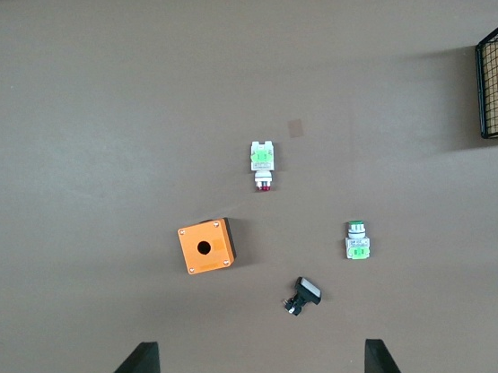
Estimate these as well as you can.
What is the separation between the fingertips and the white green connector at x=356, y=240? Tell me briefly. Something like 0.443 m.
If the end effector travels 0.3 m straight along where it's pointed, does it stop short of the orange box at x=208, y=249? Return a boolean. true
Relative to the gripper, how far over to the left or right is the orange box? Tell me briefly. About 0.117 m to the left.
